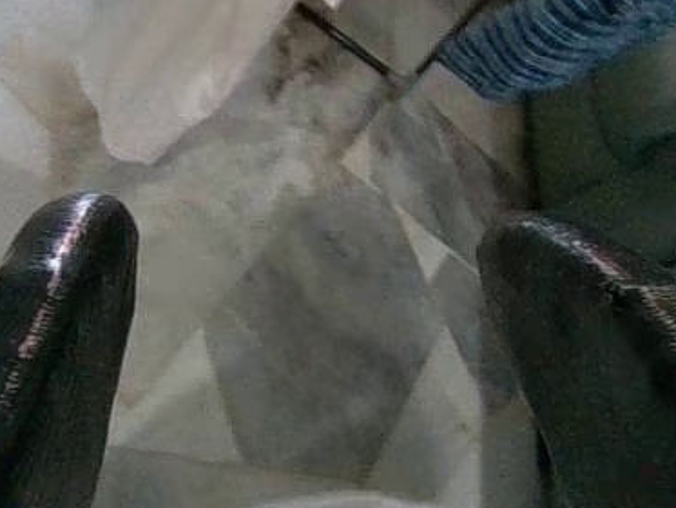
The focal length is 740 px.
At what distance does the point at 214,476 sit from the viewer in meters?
0.880

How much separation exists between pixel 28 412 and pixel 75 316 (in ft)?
0.039

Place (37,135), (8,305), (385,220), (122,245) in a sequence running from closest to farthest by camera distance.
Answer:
(8,305) → (122,245) → (37,135) → (385,220)

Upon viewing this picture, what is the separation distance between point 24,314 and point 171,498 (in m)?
0.836

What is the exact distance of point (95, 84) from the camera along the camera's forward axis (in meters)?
0.824

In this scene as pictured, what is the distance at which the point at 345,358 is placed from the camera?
107.7cm

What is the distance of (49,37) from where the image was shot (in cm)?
92.4

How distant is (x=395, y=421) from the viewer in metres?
1.090

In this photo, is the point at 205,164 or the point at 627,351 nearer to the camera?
the point at 627,351

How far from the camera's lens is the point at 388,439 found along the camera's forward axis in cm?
106.9

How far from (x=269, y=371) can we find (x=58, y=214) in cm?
91.2

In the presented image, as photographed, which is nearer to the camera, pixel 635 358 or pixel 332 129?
pixel 635 358

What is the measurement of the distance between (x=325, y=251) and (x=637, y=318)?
106.1cm

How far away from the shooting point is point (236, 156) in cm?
108.2

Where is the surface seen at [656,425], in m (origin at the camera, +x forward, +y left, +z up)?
(0.069, -0.028, -0.015)

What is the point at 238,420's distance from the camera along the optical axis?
92.4 cm

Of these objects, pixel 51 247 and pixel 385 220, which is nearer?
pixel 51 247

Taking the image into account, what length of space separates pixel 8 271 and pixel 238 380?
0.893 meters

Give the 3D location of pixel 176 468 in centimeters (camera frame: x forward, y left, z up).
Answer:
(85.3, 18.8, -24.9)

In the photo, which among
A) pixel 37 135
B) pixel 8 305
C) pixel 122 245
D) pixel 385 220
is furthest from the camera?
pixel 385 220

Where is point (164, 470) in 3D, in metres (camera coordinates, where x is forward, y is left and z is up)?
(0.843, 0.201, -0.249)

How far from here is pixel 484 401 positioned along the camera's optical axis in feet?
4.039

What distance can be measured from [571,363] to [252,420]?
887mm
